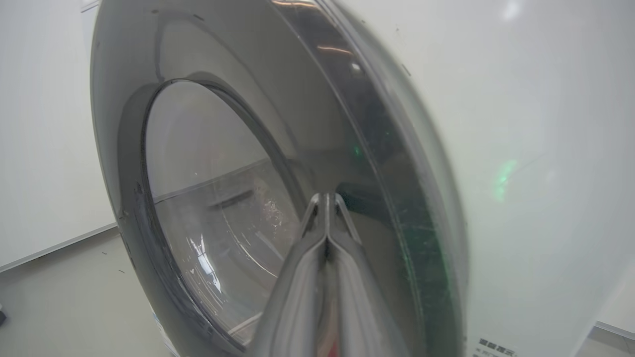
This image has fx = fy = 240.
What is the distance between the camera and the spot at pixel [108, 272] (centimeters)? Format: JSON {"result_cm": 82.2}
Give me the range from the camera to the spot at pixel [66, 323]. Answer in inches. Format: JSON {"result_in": 24.4}
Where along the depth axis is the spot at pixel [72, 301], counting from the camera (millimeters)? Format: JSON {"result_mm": 692}
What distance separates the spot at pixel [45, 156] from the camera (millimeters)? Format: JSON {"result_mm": 685}
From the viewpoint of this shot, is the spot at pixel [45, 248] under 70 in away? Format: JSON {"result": true}
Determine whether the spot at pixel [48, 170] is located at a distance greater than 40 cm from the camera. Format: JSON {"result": true}
